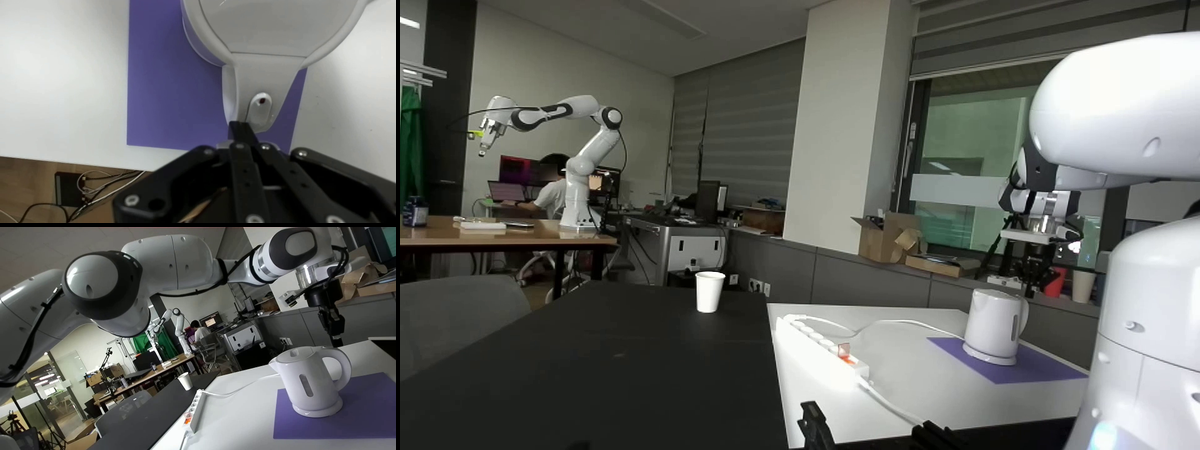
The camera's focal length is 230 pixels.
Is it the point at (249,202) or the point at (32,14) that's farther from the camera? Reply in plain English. The point at (32,14).
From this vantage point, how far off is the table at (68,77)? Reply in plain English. Somewhere near 0.327 m.
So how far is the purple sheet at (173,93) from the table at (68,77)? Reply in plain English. roughly 0.152 m
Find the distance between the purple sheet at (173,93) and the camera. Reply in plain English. 0.335 m, roughly.
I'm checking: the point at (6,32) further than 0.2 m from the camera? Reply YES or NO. YES
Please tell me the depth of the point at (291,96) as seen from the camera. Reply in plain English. I'd say 0.340 m.
